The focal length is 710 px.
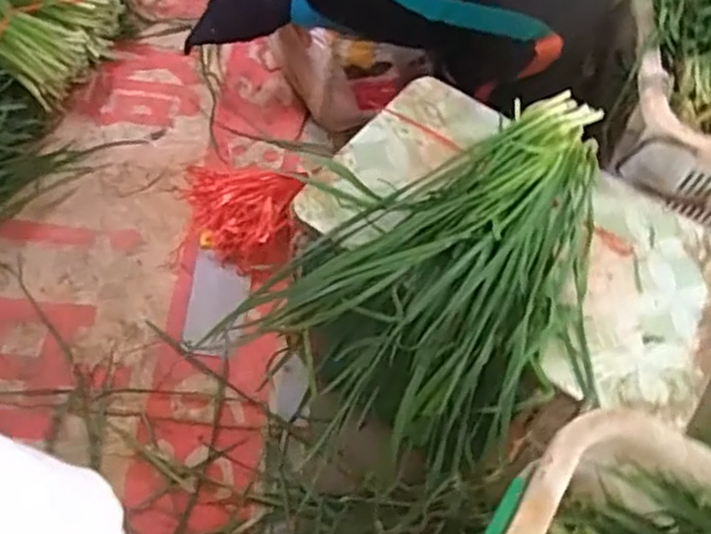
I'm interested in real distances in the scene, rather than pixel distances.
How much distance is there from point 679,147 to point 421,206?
328 mm

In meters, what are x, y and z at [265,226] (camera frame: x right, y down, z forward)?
(-0.137, -0.062, 1.073)

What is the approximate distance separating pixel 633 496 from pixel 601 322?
0.182 metres

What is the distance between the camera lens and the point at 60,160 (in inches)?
46.36

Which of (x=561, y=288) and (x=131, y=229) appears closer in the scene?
(x=561, y=288)

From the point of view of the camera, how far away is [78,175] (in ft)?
3.842

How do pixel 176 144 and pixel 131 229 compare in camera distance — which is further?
pixel 176 144

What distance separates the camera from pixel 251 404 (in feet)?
3.177

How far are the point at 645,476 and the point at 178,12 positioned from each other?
1240 mm

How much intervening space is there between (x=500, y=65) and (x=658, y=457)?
0.752 meters

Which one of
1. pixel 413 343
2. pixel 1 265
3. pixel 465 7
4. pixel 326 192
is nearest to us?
pixel 413 343

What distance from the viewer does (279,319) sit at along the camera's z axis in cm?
74.0

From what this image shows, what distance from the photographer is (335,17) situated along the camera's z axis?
3.736 ft

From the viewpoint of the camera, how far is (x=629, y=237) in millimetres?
828

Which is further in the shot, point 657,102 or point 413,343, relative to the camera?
point 657,102

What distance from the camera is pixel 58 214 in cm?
114.6

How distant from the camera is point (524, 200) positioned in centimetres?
76.3

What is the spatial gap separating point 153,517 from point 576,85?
92.6cm

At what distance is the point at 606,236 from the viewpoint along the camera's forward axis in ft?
2.711

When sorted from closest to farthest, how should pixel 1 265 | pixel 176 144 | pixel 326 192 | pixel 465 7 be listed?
1. pixel 326 192
2. pixel 465 7
3. pixel 1 265
4. pixel 176 144

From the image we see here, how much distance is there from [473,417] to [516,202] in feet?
0.768

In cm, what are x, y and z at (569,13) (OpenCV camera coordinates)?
(34.3, -40.5, 113.4)

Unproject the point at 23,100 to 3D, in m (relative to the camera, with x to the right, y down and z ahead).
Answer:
(-0.556, -0.279, 1.178)
